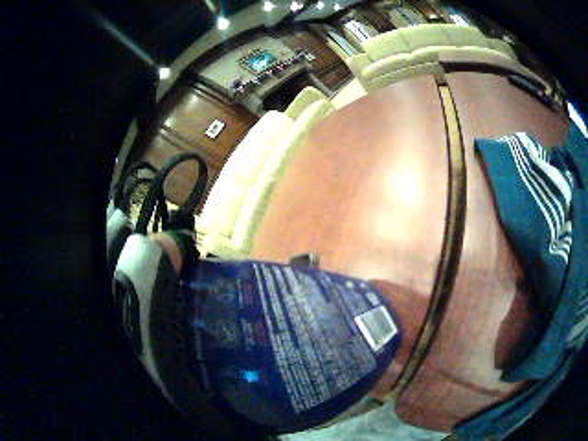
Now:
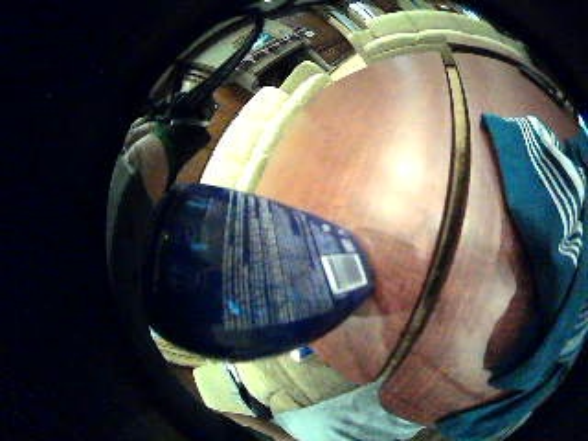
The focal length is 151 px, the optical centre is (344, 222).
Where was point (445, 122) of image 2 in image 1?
[441, 146]
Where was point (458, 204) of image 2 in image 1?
[457, 223]
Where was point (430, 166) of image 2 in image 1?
[430, 190]
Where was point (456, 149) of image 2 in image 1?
[453, 169]
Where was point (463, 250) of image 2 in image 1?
[465, 264]
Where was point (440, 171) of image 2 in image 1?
[438, 194]
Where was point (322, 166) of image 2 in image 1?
[328, 194]
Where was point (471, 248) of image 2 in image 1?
[472, 261]
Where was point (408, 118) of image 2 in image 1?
[407, 145]
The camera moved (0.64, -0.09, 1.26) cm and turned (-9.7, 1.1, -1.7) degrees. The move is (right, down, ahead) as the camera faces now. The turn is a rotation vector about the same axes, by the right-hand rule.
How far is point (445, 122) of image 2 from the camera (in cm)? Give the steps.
In image 1: (441, 146)
Lens distortion: too large to triangulate
Depth ≈ 12.8 cm
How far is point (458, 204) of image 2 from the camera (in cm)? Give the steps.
In image 1: (457, 223)
Lens distortion: too large to triangulate
Depth ≈ 10.7 cm
